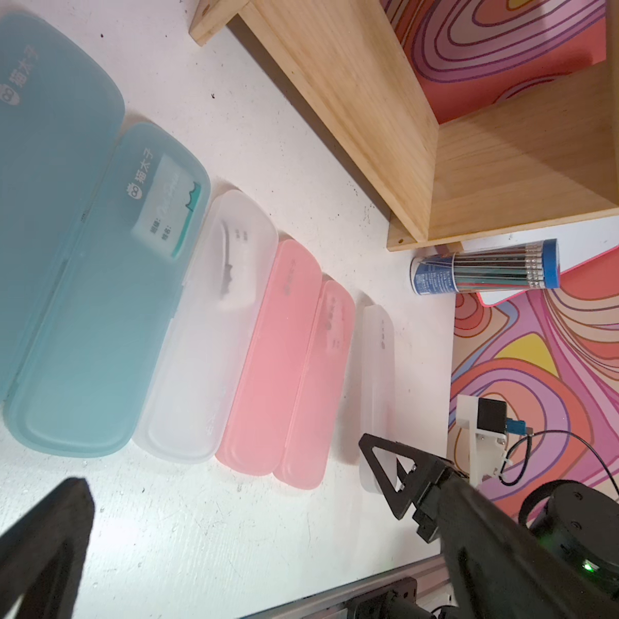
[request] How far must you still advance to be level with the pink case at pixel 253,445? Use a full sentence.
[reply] Along the gripper's pointing direction, the pink case at pixel 253,445 lies ahead of the fingertips by 6.4 inches.
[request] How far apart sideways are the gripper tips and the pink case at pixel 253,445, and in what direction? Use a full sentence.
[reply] Lining my fingers up with the pink case at pixel 253,445 takes a sideways move of 0.7 inches left.
